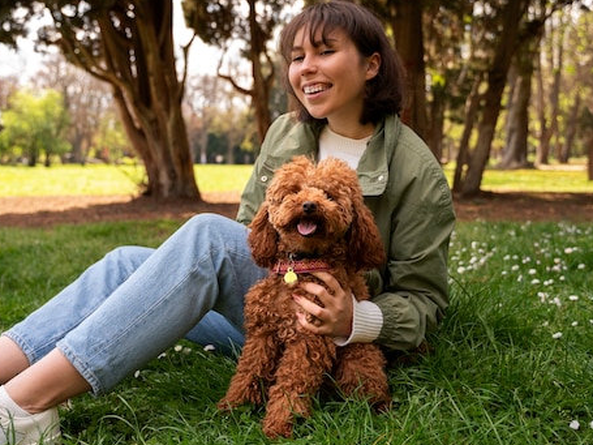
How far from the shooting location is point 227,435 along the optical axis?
87.4 inches

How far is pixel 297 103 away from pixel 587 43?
28.4m

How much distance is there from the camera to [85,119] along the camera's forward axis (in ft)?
174

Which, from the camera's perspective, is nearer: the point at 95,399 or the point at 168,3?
the point at 95,399

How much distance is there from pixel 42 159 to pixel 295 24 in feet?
168

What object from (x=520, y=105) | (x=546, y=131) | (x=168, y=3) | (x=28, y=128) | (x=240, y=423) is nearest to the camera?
(x=240, y=423)

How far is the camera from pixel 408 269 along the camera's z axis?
259cm

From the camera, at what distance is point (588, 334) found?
318 centimetres

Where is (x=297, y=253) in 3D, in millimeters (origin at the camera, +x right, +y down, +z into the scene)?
(4, 111, 2267)

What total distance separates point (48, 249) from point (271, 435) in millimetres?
4819

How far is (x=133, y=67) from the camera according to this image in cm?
1142

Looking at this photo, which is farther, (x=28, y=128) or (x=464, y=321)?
(x=28, y=128)

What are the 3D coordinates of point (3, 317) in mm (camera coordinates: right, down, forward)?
(-1859, 603, 3943)

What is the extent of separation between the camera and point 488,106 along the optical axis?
41.4 ft

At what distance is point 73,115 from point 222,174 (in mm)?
33382

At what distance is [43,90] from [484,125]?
4210 cm

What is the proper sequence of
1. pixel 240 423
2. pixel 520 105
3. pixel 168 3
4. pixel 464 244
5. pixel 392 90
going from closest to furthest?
pixel 240 423 < pixel 392 90 < pixel 464 244 < pixel 168 3 < pixel 520 105

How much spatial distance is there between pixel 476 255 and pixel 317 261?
12.2 feet

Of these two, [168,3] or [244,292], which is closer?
[244,292]

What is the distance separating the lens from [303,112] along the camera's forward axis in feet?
9.62

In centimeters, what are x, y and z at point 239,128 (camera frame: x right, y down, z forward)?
(-502, -818, 5531)

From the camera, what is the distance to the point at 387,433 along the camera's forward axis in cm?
211

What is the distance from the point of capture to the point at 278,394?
2.24 m
